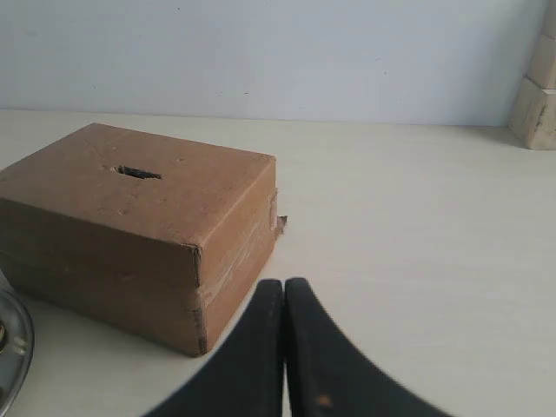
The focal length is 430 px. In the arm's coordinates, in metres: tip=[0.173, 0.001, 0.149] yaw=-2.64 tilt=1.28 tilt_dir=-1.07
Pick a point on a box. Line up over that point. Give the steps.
Box: at (131, 225)
Where the gripper would land: below the picture
Gap right in the picture ~ -0.091 m
Gap up in the picture ~ 0.131 m
Picture right, in the arm's axes = (cos(yaw), sin(yaw)) = (cos(-2.64), sin(-2.64)) = (-0.877, -0.481)
Picture up, in the arm's axes = (-sin(yaw), cos(yaw)) = (0.481, -0.877)
Move = gap right * picture right + gap up * picture up = -0.091 * (-0.877, -0.481) + 0.131 * (0.481, -0.877) = (0.143, -0.071) m
Target = tip + move = (0.173, 0.001) + (0.143, -0.071) = (0.316, -0.070) m
Length of the move = sqrt(0.143**2 + (-0.071)**2) = 0.160 m
Lined up before moving (within 0.02 m)? 0.160 >= 0.02, so no
